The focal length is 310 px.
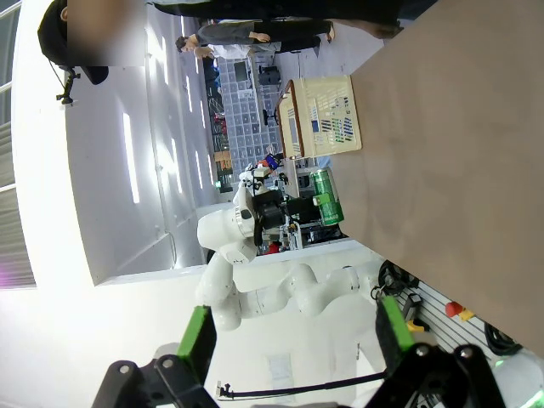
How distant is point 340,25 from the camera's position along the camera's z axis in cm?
283.2

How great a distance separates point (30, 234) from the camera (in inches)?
77.78

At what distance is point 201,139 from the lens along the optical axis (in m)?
6.397

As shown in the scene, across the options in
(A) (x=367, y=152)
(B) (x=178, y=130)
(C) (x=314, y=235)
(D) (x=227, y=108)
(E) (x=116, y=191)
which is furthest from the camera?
(D) (x=227, y=108)

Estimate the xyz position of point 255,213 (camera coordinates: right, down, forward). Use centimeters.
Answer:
(-4.9, 0.6, 72.7)

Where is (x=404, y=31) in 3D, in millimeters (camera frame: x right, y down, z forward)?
(278, -391, 551)

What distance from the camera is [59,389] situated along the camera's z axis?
6.896ft

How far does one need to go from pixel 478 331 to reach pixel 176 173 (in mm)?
4970

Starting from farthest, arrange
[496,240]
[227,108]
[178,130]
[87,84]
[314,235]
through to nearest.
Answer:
[227,108] > [178,130] > [314,235] > [87,84] > [496,240]

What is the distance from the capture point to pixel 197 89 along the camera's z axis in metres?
6.393

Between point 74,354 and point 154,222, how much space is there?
194.9 centimetres

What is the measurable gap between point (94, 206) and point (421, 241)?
8.272 ft

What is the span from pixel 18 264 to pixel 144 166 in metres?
2.009

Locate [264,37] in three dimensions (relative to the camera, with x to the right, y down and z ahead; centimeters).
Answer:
(-12.7, -191.3, 302.7)

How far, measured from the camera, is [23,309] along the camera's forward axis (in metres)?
2.021

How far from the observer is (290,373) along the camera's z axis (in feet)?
7.260

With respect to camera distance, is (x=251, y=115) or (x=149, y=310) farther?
(x=251, y=115)

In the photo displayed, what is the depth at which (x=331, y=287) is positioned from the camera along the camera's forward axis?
1.100 meters

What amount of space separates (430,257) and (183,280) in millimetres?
1701

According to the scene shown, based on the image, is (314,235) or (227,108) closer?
(314,235)

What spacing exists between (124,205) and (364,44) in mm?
2794

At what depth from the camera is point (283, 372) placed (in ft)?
7.245

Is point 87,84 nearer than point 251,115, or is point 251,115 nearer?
point 87,84
